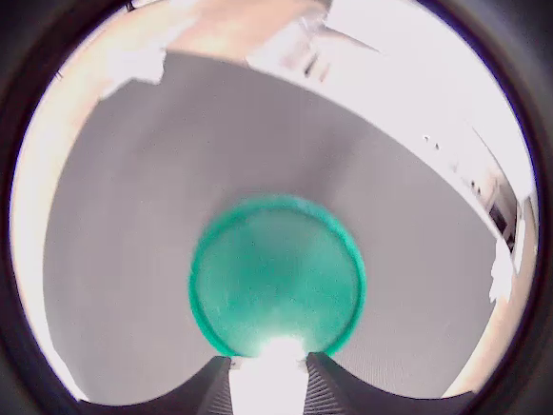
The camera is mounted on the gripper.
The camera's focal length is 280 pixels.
Tell me the distance between the camera and the spot at x=459, y=334. Report lengths in mm. No need to be exact. Answer in JSON.

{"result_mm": 118}

At what distance from the camera does the spot at x=144, y=94 appear (mm)? No need to be exact. Answer in JSON.

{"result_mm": 141}

How far apart, point to point, are the spot at x=155, y=90 and the round green disc near x=275, y=277 (mm)? No need to be exact. Answer in JSON.

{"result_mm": 139}

